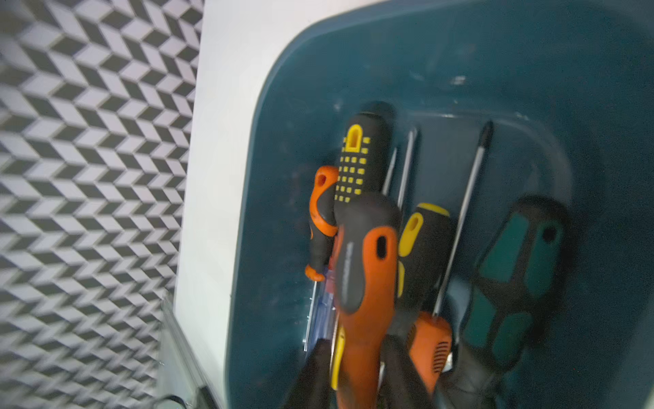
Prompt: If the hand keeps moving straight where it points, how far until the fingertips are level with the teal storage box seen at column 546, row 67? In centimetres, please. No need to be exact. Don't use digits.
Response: Two centimetres.

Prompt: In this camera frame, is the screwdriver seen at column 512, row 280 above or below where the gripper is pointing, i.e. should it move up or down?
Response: Up.

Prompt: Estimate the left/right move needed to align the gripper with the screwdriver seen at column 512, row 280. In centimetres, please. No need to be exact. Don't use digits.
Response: Right six centimetres.

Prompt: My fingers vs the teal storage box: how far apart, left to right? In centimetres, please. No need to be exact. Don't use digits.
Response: Right six centimetres.

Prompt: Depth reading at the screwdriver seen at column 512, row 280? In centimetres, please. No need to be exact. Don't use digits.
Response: Nine centimetres.

